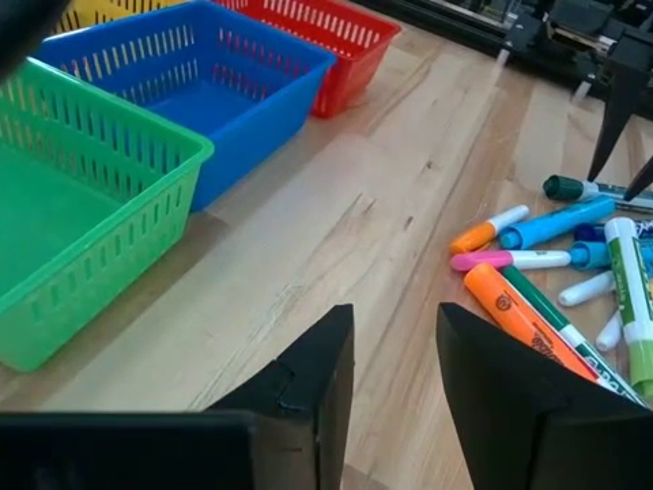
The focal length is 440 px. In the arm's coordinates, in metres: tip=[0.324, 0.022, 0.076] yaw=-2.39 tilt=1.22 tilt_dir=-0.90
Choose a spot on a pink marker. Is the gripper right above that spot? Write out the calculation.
Pink marker: at (527, 259)
Where the gripper would land: (339, 471)
Gap right in the image ≈ 0.110 m
Gap up in the image ≈ 0.129 m
Image right, in the arm's axes = (cos(yaw), sin(yaw)) = (cos(-2.39), sin(-2.39)) = (-0.731, -0.683)
Image up, in the arm's axes = (-sin(yaw), cos(yaw)) = (0.683, -0.731)
Move = gap right × image right + gap up × image up = 0.110 × (-0.731, -0.683) + 0.129 × (0.683, -0.731) = (0.008, -0.169) m
Target = tip + move = (0.324, 0.022) + (0.008, -0.169) = (0.332, -0.147) m
Distance to move = √(0.008² + (-0.169)²) = 0.169 m
Lined up (within 0.02 m)? 0.169 ≥ 0.02, so no
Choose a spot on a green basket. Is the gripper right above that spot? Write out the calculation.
Green basket: at (61, 172)
Where the gripper would land: (339, 471)
Gap right in the image ≈ -0.156 m
Gap up in the image ≈ 0.128 m
Image right, in the arm's axes = (cos(yaw), sin(yaw)) = (cos(-2.39), sin(-2.39)) = (-0.731, -0.683)
Image up, in the arm's axes = (-sin(yaw), cos(yaw)) = (0.683, -0.731)
Move = gap right × image right + gap up × image up = -0.156 × (-0.731, -0.683) + 0.128 × (0.683, -0.731) = (0.201, 0.013) m
Target = tip + move = (0.324, 0.022) + (0.201, 0.013) = (0.525, 0.035) m
Distance to move = √(0.201² + 0.013²) = 0.201 m
Lined up (within 0.02 m)? 0.201 ≥ 0.02, so no
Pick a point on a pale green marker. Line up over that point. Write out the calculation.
Pale green marker: at (650, 379)
Where the gripper would land: (339, 471)
Gap right in the image ≈ 0.148 m
Gap up in the image ≈ 0.048 m
Image right, in the arm's axes = (cos(yaw), sin(yaw)) = (cos(-2.39), sin(-2.39)) = (-0.731, -0.683)
Image up, in the arm's axes = (-sin(yaw), cos(yaw)) = (0.683, -0.731)
Move = gap right × image right + gap up × image up = 0.148 × (-0.731, -0.683) + 0.048 × (0.683, -0.731) = (-0.075, -0.136) m
Target = tip + move = (0.324, 0.022) + (-0.075, -0.136) = (0.249, -0.114) m
Distance to move = √((-0.075)² + (-0.136)²) = 0.155 m
Already lined up (within 0.02 m)? 0.155 ≥ 0.02, so no
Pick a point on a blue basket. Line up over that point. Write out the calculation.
Blue basket: at (191, 60)
Where the gripper would land: (339, 471)
Gap right in the image ≈ -0.128 m
Gap up in the image ≈ 0.265 m
Image right, in the arm's axes = (cos(yaw), sin(yaw)) = (cos(-2.39), sin(-2.39)) = (-0.731, -0.683)
Image up, in the arm's axes = (-sin(yaw), cos(yaw)) = (0.683, -0.731)
Move = gap right × image right + gap up × image up = -0.128 × (-0.731, -0.683) + 0.265 × (0.683, -0.731) = (0.275, -0.106) m
Target = tip + move = (0.324, 0.022) + (0.275, -0.106) = (0.599, -0.084) m
Distance to move = √(0.275² + (-0.106)²) = 0.295 m
Already lined up (within 0.02 m)? 0.295 ≥ 0.02, so no
